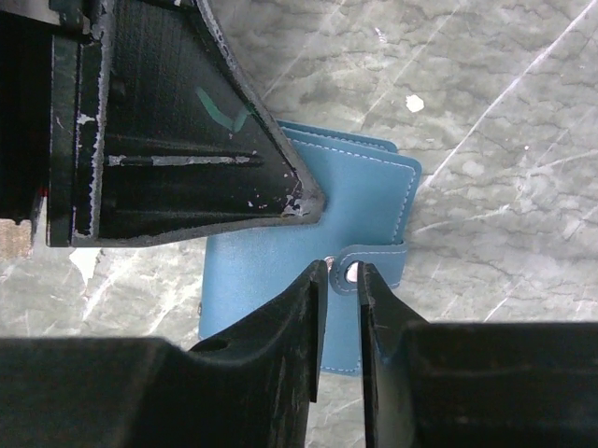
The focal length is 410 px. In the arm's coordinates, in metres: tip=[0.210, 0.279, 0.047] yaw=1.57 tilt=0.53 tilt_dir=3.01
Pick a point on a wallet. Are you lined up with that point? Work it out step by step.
Wallet: pixel (258, 257)
Spot straight below the gripper: (340, 254)
Error right in the picture: about -0.034 m
Error up in the picture: about -0.003 m
Picture right, in the arm's axes = (cos(yaw), sin(yaw)) = (cos(1.57), sin(1.57)) = (0.001, 1.000)
Picture up, in the arm's axes = (-sin(yaw), cos(yaw)) = (-1.000, 0.001)
Move = error right * picture right + error up * picture up = -0.034 * (0.001, 1.000) + (-0.003) * (-1.000, 0.001) = (0.003, -0.034) m
Goal = tip + move = (0.210, 0.279) + (0.003, -0.034) = (0.213, 0.245) m
Length of the move = sqrt(0.003^2 + (-0.034)^2) = 0.034 m
Lined up (within 0.02 m)? 0.034 >= 0.02, so no
